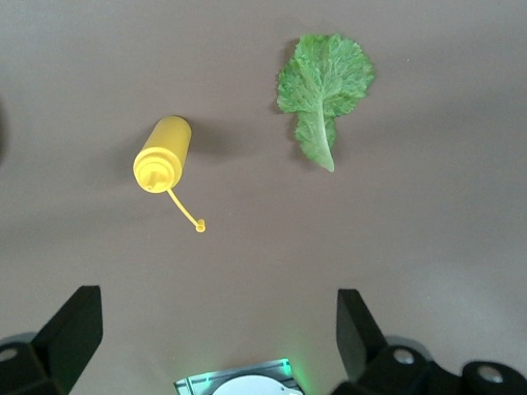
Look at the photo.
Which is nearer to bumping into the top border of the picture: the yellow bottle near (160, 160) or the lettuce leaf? the lettuce leaf
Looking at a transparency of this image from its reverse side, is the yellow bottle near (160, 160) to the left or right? right
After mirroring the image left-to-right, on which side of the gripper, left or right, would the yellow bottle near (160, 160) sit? right
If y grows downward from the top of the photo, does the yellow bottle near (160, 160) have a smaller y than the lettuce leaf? no
